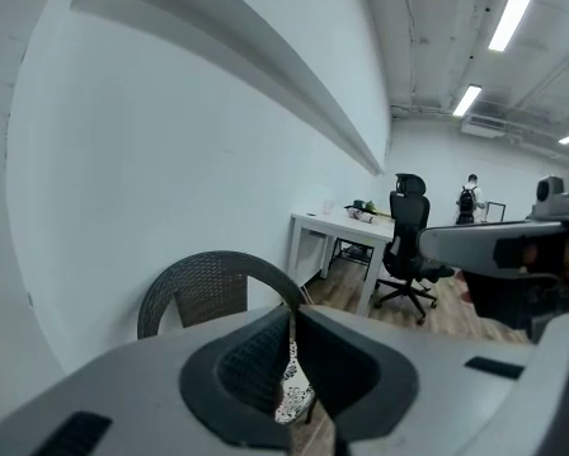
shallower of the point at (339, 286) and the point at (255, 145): The point at (255, 145).
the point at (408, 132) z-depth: 4.1 m.
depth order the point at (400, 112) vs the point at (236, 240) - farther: The point at (400, 112).
